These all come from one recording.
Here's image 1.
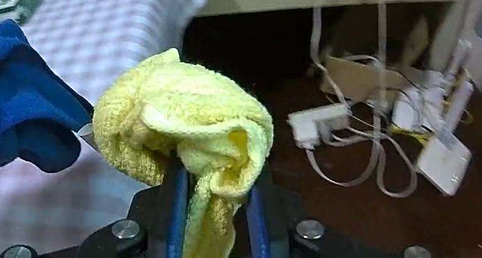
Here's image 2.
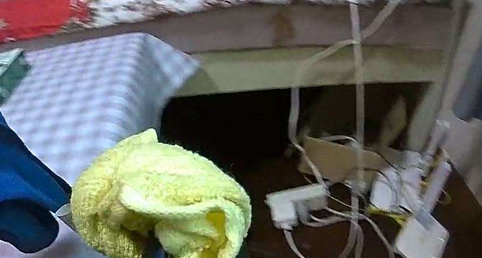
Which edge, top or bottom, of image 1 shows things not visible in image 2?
bottom

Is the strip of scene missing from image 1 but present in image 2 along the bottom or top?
top

